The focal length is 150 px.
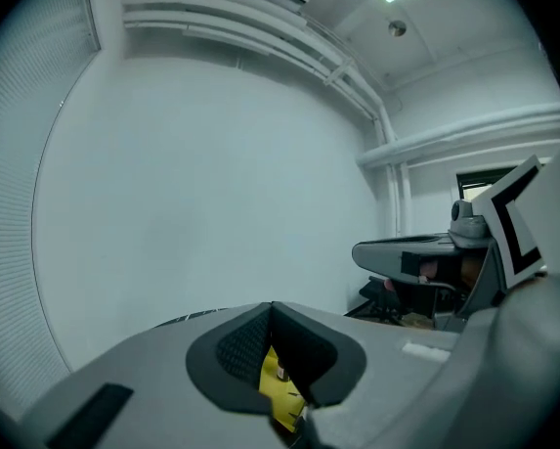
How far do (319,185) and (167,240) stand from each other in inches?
51.84

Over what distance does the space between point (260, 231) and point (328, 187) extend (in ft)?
2.86

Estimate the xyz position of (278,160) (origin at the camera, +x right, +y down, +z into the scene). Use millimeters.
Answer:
(-13, -523, 1158)

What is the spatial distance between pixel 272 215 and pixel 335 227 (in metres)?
0.75

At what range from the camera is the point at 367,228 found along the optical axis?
1.85 metres

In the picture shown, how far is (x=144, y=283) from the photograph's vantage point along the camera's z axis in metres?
0.63

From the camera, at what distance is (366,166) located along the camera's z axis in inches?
73.06

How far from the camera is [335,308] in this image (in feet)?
4.91

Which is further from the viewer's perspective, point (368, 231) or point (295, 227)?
point (368, 231)

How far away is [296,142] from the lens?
1269mm

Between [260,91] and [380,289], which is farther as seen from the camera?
[380,289]

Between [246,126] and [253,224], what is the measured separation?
2.544 ft

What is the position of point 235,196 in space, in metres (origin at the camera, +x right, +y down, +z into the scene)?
(-0.307, -0.196, 0.973)

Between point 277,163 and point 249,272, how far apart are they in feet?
2.87

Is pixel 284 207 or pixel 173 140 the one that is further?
pixel 284 207

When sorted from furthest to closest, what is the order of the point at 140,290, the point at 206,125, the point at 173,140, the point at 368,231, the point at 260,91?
the point at 368,231 → the point at 260,91 → the point at 206,125 → the point at 173,140 → the point at 140,290

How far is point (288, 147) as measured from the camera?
122.0cm

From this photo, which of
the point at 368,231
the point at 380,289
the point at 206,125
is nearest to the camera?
the point at 206,125

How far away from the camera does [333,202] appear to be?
149.1cm

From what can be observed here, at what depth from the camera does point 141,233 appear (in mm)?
649

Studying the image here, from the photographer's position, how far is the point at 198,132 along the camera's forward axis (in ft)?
2.76

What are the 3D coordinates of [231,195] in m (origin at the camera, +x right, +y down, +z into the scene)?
(-0.330, -0.200, 0.958)

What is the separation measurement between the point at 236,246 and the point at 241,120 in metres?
0.97
